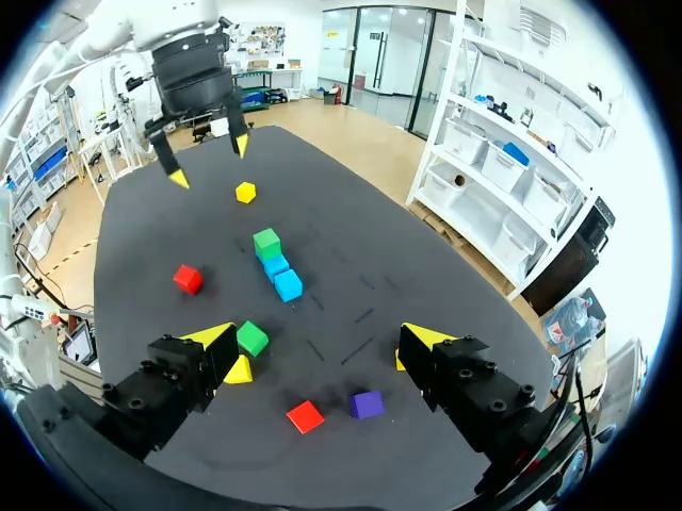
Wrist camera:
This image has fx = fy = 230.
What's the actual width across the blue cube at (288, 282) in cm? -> 3.5 centimetres
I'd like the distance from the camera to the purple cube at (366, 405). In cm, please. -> 20.2 centimetres
